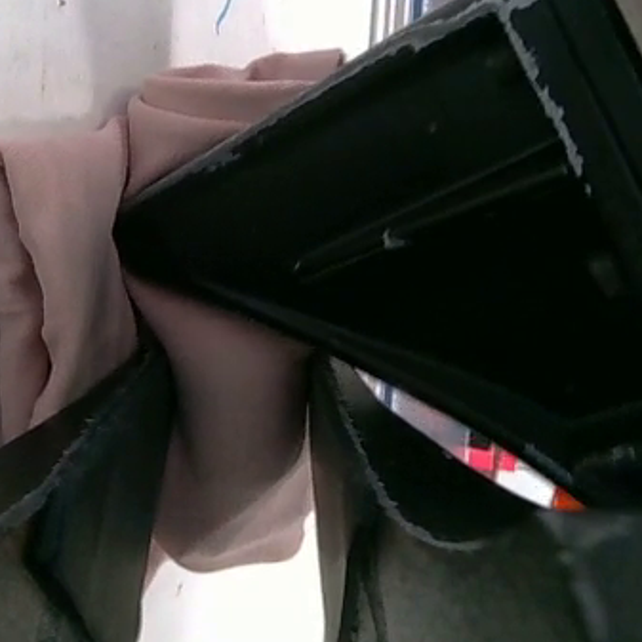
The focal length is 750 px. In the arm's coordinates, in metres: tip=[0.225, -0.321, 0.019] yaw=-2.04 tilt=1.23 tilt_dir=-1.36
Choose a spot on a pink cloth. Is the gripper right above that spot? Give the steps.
Pink cloth: pixel (235, 492)
Going straight down, the gripper lands at: (153, 341)
Error right in the image ≈ -0.015 m, after correcting for the viewing angle (in raw pixels, the point is right of the landing spot)
Error up in the image ≈ -0.020 m
Image right, in the arm's axes = (cos(yaw), sin(yaw)) = (cos(-2.04), sin(-2.04)) = (-0.452, -0.892)
Image up, in the arm's axes = (-sin(yaw), cos(yaw)) = (0.892, -0.452)
Move = error right × image right + error up × image up = -0.015 × (-0.452, -0.892) + (-0.020) × (0.892, -0.452) = (-0.011, 0.022) m
New position = tip + move = (0.225, -0.321) + (-0.011, 0.022) = (0.214, -0.299) m
Length of the move = √((-0.011)² + 0.022²) = 0.025 m
Lined up (within 0.02 m)? 0.025 ≥ 0.02, so no
